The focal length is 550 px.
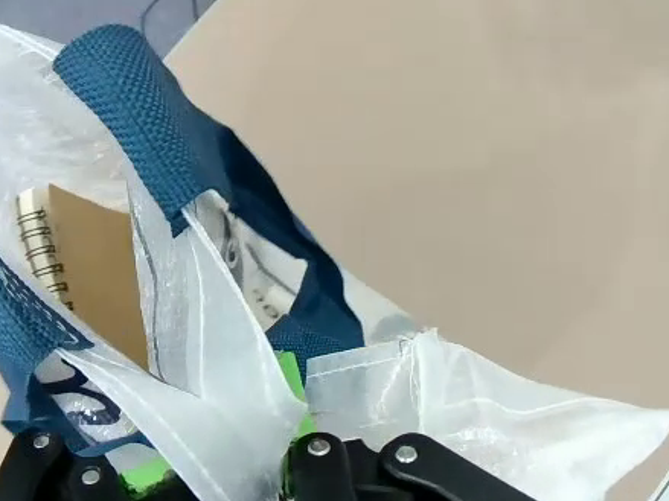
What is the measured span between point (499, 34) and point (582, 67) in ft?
0.28

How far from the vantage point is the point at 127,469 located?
0.339 ft

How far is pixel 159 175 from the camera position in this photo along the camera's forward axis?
0.10 m

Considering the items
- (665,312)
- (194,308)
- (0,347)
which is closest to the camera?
(0,347)

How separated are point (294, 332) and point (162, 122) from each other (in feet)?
0.27

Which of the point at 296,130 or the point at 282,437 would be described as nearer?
the point at 282,437

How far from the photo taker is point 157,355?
123mm

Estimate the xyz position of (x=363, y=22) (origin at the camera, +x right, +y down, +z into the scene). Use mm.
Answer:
(28, -205, 469)

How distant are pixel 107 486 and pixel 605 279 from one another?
1.421 ft

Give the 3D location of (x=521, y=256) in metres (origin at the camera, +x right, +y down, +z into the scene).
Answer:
(0.153, 0.005, 0.435)

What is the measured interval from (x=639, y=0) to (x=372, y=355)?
19.90 inches

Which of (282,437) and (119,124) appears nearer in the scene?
(119,124)

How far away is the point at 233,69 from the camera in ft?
1.53

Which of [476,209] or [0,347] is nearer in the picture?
[0,347]

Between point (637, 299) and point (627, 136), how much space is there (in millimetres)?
144

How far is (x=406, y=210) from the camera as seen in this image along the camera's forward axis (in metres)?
0.44

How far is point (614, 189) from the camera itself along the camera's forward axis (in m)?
0.44

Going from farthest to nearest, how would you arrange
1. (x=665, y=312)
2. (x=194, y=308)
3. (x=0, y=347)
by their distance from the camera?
(x=665, y=312), (x=194, y=308), (x=0, y=347)

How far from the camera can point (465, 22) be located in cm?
46.5

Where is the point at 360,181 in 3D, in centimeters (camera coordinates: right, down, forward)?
(2.1, -5.6, 44.9)

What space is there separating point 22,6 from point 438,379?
1.92 m

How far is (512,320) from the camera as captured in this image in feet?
1.41

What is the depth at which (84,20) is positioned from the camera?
149.6 cm
